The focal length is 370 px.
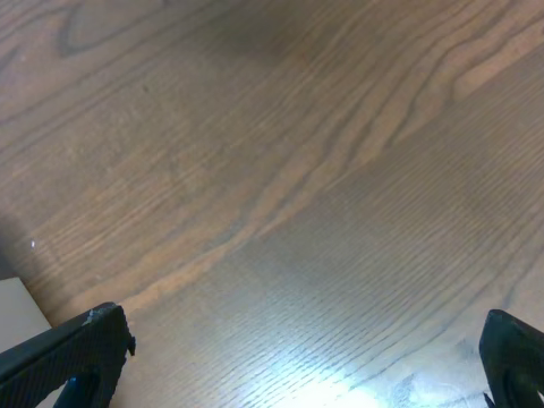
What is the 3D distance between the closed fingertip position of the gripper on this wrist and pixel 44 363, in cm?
5.5

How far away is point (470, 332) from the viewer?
32.0 cm

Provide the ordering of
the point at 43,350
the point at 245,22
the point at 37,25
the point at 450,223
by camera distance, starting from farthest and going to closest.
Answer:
the point at 37,25 > the point at 245,22 > the point at 450,223 > the point at 43,350

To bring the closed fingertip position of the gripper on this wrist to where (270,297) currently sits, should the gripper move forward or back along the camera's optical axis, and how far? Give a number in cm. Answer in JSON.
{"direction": "forward", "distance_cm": 24.7}

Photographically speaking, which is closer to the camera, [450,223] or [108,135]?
[450,223]

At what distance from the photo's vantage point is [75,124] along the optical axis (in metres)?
0.37

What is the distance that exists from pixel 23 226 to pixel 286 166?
26.0 cm

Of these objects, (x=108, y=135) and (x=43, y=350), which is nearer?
(x=43, y=350)

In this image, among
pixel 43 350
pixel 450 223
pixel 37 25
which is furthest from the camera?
pixel 37 25

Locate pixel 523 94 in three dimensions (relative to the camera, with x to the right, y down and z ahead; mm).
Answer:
(230, -100, 318)

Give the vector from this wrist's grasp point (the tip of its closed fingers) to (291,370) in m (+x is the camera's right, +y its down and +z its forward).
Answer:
(0.012, 0.119, 0.244)

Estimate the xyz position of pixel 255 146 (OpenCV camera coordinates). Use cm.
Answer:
(-1.5, -5.3, 34.5)

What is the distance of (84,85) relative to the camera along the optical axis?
1.199ft

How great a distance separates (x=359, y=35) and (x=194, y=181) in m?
0.21

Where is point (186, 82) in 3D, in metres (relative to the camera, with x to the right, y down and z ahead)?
(-0.080, -0.115, 0.354)

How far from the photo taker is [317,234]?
1.106 feet

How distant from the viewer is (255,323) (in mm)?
343

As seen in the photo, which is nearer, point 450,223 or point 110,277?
point 450,223

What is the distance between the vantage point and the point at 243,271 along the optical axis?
0.34 m

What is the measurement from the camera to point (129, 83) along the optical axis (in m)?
0.36

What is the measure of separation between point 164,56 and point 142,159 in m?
0.10

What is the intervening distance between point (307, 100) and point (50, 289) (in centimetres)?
30.4

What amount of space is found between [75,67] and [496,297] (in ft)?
1.48

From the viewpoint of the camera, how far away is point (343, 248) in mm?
334

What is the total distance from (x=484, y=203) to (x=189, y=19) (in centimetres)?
32.5

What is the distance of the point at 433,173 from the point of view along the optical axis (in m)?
0.33

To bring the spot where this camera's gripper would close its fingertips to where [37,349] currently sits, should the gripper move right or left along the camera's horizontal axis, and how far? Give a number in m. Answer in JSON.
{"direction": "left", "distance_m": 0.052}
